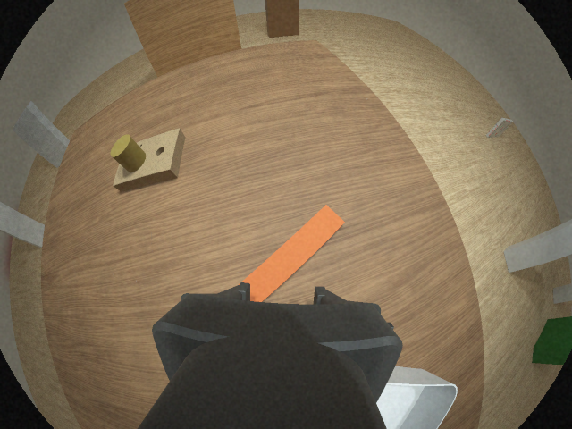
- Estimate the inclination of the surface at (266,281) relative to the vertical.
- ~90 degrees
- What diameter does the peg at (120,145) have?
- ~3.5 centimetres
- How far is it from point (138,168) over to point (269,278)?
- ~21.7 centimetres
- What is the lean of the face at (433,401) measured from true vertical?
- ~0 degrees
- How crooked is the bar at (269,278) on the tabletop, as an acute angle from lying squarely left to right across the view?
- ~43 degrees
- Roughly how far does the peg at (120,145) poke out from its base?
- ~3.9 centimetres
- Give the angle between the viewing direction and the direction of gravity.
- ~20 degrees
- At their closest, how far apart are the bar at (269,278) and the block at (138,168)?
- ~15.2 centimetres
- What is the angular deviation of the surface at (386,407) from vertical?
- ~90 degrees
